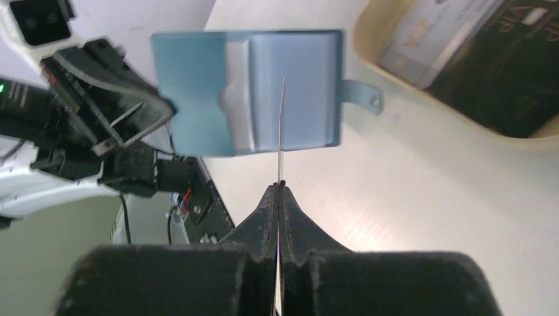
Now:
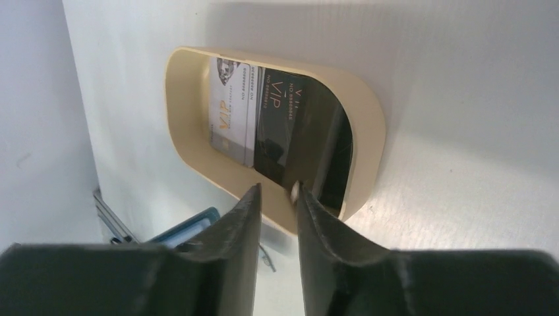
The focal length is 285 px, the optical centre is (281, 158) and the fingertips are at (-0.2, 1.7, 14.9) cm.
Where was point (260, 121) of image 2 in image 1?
[468, 42]
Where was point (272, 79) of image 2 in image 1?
[516, 3]
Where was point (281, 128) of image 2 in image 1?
[495, 53]
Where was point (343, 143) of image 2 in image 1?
out of view
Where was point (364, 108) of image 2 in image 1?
out of view
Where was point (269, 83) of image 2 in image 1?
[508, 6]
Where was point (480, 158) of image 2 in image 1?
out of view
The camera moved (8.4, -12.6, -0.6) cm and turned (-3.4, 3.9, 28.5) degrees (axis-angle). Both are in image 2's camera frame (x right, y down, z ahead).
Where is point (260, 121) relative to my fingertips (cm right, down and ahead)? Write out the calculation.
Match in image 1: (468, 42)
Lens distortion: small
With the camera's turn undone = (468, 42) rotated by (3.4, -3.9, -28.5) degrees = (367, -45)
Shift in y = -45 - 121 = -166 px
Pixels from centre = -45 - 158 = -203 px
Depth = (focal length * move down - pixels from centre * move ahead) / shift = (285 * (-12.6) - (-203) * (-0.6)) / (-166) = (-3591 - 121.8) / (-166) = -3712.8 / (-166) = 22.4 cm
Right of the camera = (x - centre x) * depth / focal length = (260 - 281) * 22.4 / 285 = -1.7 cm
Down from the camera = (y - centre y) * depth / focal length = (121 - 158) * 22.4 / 285 = -2.9 cm
From the fingertips = (right, down, depth) - fingertips = (-1.7, -2.9, 22.4) - (-0.2, 1.7, 14.9) = (-1.5, -4.6, 7.5) cm
Is that point where the fingertips would close? no
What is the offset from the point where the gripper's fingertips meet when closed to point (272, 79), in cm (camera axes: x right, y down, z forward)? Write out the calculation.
Match in image 1: (516, 3)
Lens distortion: small
With the camera's turn undone = (516, 3) rotated by (3.4, -3.9, -28.5) degrees = (391, -102)
Shift in y = -102 - 79 = -181 px
Pixels from centre = -102 - 158 = -260 px
Depth = (focal length * move down - pixels from centre * move ahead) / shift = (285 * (-12.6) - (-260) * (-0.6)) / (-181) = (-3591 - 156) / (-181) = -3747 / (-181) = 20.7 cm
Right of the camera = (x - centre x) * depth / focal length = (272 - 281) * 20.7 / 285 = -0.7 cm
Down from the camera = (y - centre y) * depth / focal length = (79 - 158) * 20.7 / 285 = -5.7 cm
From the fingertips = (right, down, depth) - fingertips = (-0.7, -5.7, 20.7) - (-0.2, 1.7, 14.9) = (-0.5, -7.4, 5.8) cm
Is that point where the fingertips would close? no
